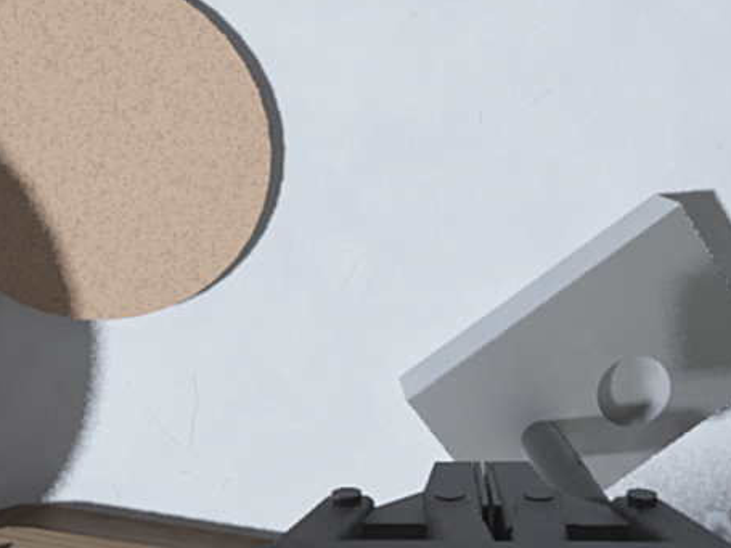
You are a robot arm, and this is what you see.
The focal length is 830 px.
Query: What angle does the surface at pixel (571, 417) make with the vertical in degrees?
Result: 90 deg
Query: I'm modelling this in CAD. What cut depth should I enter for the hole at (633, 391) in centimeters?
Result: 0.6 cm
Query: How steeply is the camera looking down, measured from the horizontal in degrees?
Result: 75 deg
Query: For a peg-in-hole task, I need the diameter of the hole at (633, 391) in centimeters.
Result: 2.2 cm
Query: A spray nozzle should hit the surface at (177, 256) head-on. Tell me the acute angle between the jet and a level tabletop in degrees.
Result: 90 deg
